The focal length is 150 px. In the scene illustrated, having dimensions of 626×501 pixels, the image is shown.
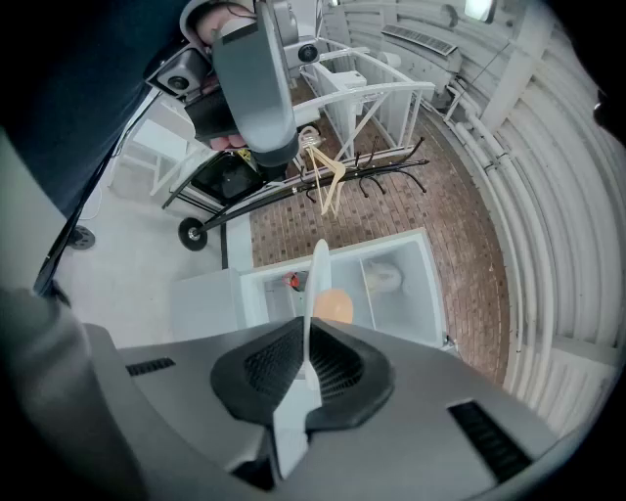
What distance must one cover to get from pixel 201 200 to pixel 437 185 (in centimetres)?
203.3

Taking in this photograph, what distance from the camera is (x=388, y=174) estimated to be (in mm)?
1114

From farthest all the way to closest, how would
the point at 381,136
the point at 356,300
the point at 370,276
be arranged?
the point at 381,136 > the point at 356,300 > the point at 370,276

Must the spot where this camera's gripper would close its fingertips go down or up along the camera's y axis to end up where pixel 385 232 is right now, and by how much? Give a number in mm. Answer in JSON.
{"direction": "up", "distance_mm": 164}

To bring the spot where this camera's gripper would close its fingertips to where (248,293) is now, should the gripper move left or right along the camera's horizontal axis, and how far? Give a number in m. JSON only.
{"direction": "left", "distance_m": 0.291}

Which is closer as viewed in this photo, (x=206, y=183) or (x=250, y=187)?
(x=206, y=183)

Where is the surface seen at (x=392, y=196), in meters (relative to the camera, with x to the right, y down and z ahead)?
(0.646, -0.411, 1.081)

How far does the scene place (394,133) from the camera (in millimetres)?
1004

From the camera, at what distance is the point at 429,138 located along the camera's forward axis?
105.3cm

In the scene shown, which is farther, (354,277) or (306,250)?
(306,250)

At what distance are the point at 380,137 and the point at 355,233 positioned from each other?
39.19 inches

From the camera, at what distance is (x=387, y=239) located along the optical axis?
0.526m

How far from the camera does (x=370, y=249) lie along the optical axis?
1.765ft

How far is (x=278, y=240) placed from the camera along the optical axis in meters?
1.286

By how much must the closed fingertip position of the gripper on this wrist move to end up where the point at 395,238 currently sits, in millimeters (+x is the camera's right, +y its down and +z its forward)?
(320, -86, 411)

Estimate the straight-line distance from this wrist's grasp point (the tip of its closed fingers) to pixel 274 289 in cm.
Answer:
67.8

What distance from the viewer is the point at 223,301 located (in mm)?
588

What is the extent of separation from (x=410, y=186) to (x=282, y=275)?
3.955ft

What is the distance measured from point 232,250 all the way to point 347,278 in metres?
1.119

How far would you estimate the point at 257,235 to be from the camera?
1354mm

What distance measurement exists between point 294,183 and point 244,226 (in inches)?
25.55

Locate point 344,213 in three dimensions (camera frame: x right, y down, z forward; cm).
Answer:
(25.7, -26.8, 116.6)

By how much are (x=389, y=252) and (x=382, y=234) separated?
12.85 inches

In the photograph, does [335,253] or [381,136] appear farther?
[381,136]

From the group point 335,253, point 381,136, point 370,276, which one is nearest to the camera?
point 335,253

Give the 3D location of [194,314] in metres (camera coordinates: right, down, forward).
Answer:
(-0.630, 0.360, 0.621)

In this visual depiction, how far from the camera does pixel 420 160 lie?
642 millimetres
